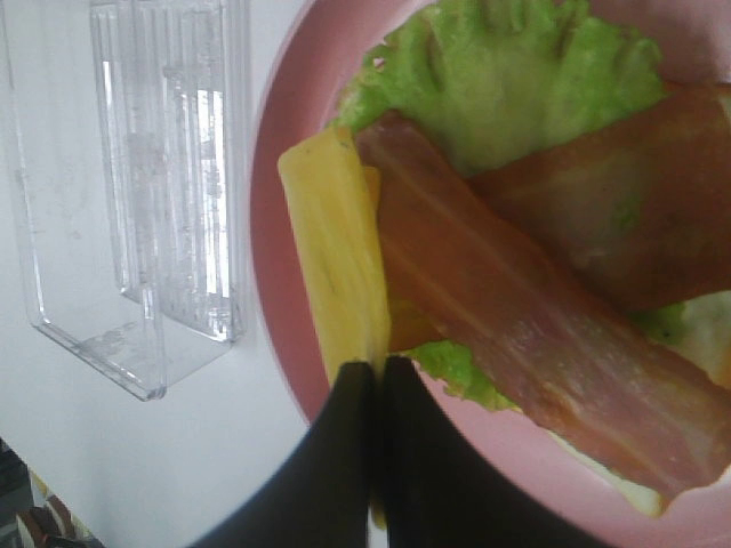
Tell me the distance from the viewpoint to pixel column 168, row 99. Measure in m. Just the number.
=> 0.284
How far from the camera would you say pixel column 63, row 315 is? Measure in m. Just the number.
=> 0.347
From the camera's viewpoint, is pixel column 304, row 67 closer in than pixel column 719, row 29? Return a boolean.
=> false
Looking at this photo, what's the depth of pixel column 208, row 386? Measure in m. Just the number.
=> 0.320
